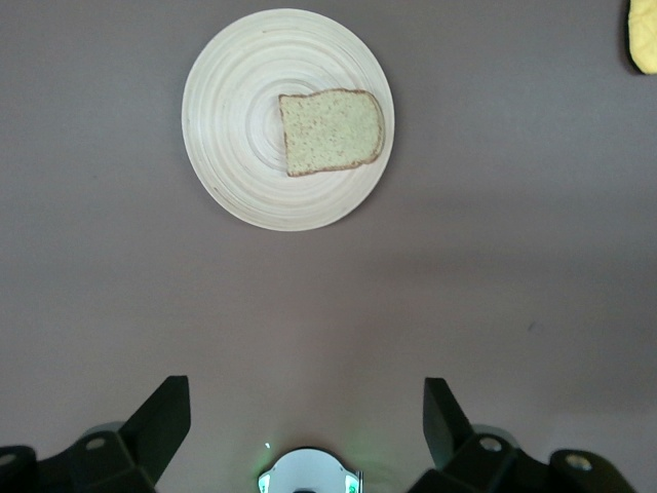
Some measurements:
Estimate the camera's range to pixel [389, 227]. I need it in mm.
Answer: Approximately 639 mm.
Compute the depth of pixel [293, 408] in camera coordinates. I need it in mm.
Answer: The depth is 721 mm.
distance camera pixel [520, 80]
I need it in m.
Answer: Around 0.581 m.
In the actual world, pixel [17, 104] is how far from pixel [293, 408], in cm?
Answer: approx 65.7 cm
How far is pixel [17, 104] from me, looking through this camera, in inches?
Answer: Pixel [17, 104] sits about 23.3 in away.
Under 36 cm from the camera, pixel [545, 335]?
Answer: No
